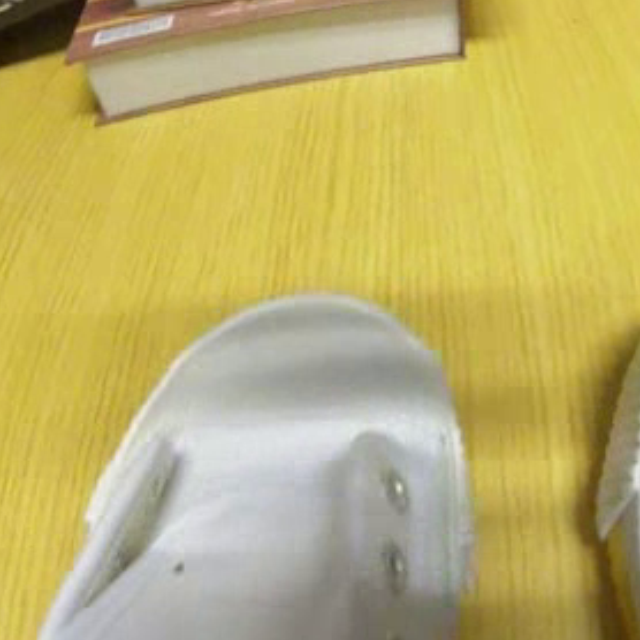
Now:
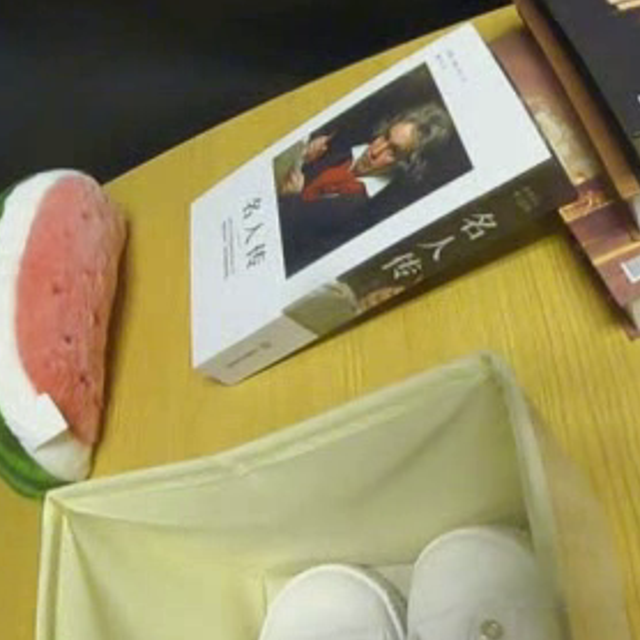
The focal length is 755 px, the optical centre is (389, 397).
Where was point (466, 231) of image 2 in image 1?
out of view
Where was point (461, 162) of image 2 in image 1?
out of view
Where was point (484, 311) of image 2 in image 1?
out of view
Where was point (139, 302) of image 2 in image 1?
out of view
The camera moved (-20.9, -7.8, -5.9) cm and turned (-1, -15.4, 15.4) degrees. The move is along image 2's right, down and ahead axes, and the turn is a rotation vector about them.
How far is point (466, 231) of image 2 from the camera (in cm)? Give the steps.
In image 1: out of view, so can't triangulate
Depth by eye ~ 39.8 cm
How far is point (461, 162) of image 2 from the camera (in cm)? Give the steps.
In image 1: out of view, so can't triangulate
Depth by eye ~ 39.3 cm
